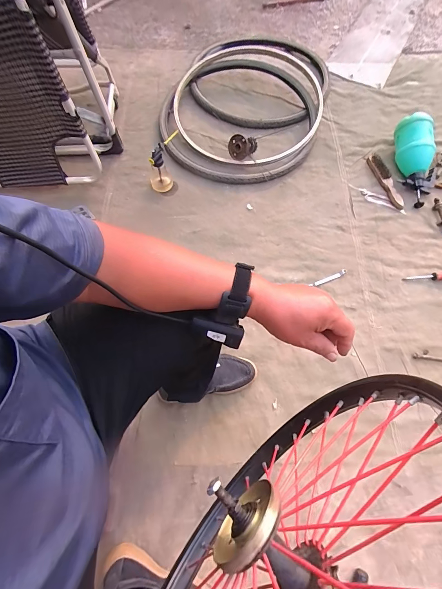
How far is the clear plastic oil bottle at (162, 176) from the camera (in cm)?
104.9
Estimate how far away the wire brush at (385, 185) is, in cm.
108.9
